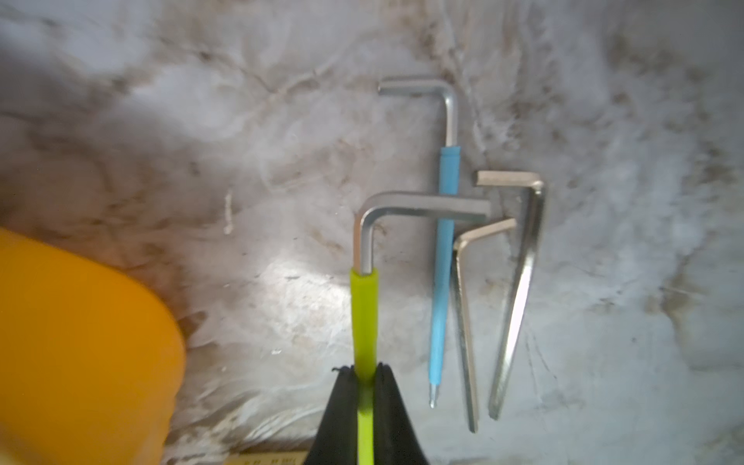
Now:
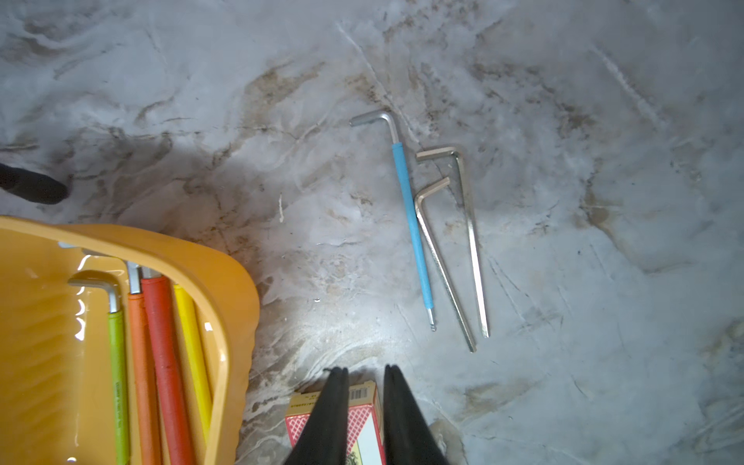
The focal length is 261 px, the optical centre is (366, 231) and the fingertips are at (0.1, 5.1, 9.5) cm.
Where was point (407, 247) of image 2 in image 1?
[423, 301]
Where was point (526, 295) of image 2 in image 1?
[554, 376]
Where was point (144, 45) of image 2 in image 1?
out of view
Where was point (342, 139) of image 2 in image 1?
[358, 114]
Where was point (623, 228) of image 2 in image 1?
[694, 319]
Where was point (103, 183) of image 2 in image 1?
out of view
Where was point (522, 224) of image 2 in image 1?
[584, 297]
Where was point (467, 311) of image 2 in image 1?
[479, 386]
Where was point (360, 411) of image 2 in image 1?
out of view
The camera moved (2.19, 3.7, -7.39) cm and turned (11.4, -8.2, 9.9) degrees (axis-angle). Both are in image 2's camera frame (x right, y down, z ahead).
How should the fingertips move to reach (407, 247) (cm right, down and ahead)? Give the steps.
In image 1: (423, 301)
Lens distortion: small
Corrected for the turn = (423, 301) rotated by (-11.4, 8.2, -9.9) degrees = (487, 349)
Parallax in y = 349 - 247 = 102 px
Pixels from centre = 349 - 231 = 118 px
Depth = (focal length * move down - pixels from centre * move ahead) / parallax = (261 * 3.7 - 118 * (-7.39)) / 102 = (965.7 - (-872.02)) / 102 = 1837.72 / 102 = 18.0 cm
Right of the camera = (x - centre x) * depth / focal length = (407 - 366) * 18.0 / 261 = 2.8 cm
Down from the camera = (y - centre y) * depth / focal length = (247 - 231) * 18.0 / 261 = 1.1 cm
From the fingertips = (right, down, depth) - fingertips = (2.8, 1.1, 18.0) - (0.1, 5.1, 9.5) = (2.7, -4.0, 8.5) cm
Would closing now pinch that exact spot? no
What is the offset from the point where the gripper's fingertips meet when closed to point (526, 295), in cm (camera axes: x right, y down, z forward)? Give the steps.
In image 1: (554, 376)
Lens distortion: small
Corrected for the turn = (554, 376) rotated by (-11.4, 8.2, -9.9) degrees = (689, 431)
Parallax in x = 689 - 526 = 163 px
Pixels from centre = 689 - 366 = 323 px
Depth = (focal length * move right - pixels from centre * move ahead) / parallax = (261 * 2.19 - 323 * (-7.39)) / 163 = (571.59 - (-2386.97)) / 163 = 2958.56 / 163 = 18.2 cm
Right of the camera ~ 11.1 cm
Down from the camera ~ 4.2 cm
From the fingertips = (right, down, depth) - fingertips = (11.1, 4.2, 18.2) - (0.1, 5.1, 9.5) = (11.0, -0.9, 8.7) cm
Would closing now pinch that exact spot? no
